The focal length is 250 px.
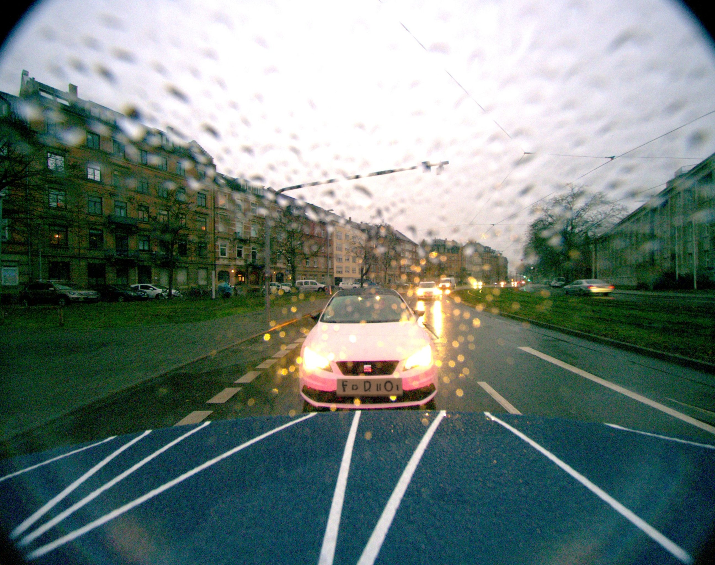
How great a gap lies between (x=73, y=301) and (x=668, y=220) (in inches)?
2342

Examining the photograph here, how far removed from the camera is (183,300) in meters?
20.0

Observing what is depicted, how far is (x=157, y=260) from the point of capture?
29.8 m

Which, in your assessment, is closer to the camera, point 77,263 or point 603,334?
point 603,334

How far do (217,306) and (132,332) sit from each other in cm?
909

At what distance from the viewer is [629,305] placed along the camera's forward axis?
13.6m

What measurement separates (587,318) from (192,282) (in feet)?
129

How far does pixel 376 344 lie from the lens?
3.22 m

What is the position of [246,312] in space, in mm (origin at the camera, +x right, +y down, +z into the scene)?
(-6106, 1487, 13602)

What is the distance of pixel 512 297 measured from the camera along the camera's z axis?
20.8 meters

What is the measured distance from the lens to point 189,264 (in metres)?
33.4

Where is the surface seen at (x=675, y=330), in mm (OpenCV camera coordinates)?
(8955, 1276, 7093)

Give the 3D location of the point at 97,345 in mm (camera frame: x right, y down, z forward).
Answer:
(-6854, 1571, 6592)

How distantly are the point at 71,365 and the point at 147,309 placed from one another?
11.9 metres

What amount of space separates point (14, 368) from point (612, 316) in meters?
17.8

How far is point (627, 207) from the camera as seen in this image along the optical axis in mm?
37710

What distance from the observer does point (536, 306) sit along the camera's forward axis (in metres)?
14.4

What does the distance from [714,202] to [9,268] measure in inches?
2512

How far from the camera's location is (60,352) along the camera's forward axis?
5983 mm

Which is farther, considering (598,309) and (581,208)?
(581,208)

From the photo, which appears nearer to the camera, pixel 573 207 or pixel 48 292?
pixel 48 292

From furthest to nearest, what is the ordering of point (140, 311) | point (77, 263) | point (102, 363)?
1. point (77, 263)
2. point (140, 311)
3. point (102, 363)

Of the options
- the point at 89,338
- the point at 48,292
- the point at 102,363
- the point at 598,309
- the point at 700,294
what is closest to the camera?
the point at 102,363
